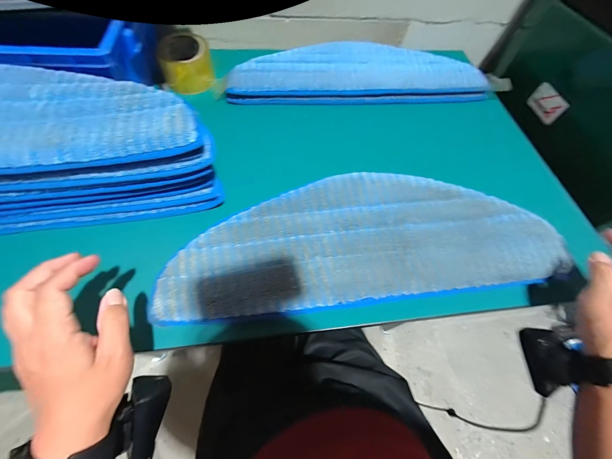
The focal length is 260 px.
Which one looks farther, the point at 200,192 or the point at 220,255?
the point at 200,192

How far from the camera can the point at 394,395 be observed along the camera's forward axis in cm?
43.0

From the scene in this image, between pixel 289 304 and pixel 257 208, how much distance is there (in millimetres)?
124

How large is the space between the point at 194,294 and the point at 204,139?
174 mm

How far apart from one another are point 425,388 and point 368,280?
0.90 metres

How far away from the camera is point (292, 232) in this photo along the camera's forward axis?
0.32 metres

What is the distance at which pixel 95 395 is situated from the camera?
19.0 cm

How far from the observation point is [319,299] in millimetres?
293

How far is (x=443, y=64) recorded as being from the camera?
56.6cm

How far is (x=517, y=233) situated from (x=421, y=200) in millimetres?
128

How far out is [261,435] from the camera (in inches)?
15.90

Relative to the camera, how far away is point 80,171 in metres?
0.29

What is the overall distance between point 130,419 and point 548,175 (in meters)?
0.68

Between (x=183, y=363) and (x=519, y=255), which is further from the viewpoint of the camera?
(x=183, y=363)

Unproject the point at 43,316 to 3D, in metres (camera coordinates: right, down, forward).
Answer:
(-0.184, 0.061, 0.186)

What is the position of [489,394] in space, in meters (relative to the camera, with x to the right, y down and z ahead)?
(0.653, 0.586, 0.938)

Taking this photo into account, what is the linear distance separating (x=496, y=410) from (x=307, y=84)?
46.48 inches

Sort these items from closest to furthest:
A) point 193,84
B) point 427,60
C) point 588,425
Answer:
point 588,425 → point 193,84 → point 427,60

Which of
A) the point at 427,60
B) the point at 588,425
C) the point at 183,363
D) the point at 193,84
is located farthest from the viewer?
the point at 183,363

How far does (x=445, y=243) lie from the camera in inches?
12.86

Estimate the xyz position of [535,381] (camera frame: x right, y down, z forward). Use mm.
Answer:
(272, 179, 313)

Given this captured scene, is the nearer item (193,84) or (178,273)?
(178,273)

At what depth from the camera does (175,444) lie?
2.655 feet
